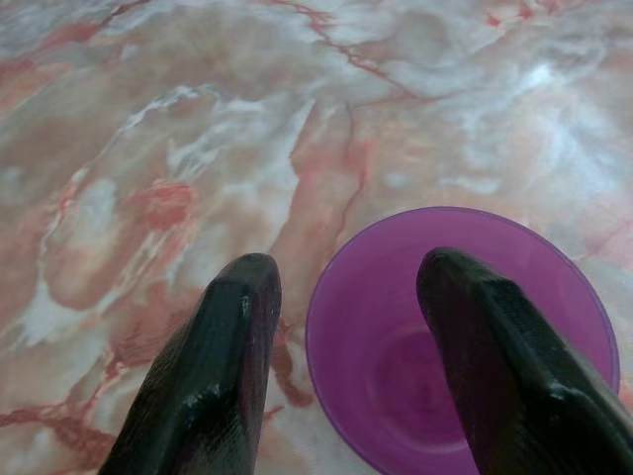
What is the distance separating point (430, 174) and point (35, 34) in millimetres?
466

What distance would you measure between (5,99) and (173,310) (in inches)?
12.49

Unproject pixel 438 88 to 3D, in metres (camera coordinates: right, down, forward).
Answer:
(0.080, -0.100, 0.271)

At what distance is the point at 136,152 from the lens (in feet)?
0.975

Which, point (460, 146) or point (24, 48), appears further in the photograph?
point (24, 48)

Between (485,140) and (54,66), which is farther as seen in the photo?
(54,66)

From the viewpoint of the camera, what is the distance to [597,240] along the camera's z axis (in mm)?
195

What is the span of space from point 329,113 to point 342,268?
7.29 inches

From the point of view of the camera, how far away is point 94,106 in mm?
341

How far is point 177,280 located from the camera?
0.231 metres

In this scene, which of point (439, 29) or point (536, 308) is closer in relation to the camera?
point (536, 308)

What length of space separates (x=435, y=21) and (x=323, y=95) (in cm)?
11.0

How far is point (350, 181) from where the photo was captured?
243mm

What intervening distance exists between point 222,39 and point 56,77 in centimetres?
16.6

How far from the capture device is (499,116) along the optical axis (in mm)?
248

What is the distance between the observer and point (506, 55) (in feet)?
0.902

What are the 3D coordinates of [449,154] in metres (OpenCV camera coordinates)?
(0.077, -0.049, 0.239)

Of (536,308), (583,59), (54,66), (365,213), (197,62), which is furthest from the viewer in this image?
(54,66)

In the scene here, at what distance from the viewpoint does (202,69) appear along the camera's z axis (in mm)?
337

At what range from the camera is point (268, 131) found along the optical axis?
0.280 metres

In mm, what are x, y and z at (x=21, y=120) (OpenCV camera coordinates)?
(-264, -103, 352)

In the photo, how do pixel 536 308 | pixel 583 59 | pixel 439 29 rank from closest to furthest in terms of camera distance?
pixel 536 308
pixel 583 59
pixel 439 29

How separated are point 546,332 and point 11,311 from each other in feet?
0.947
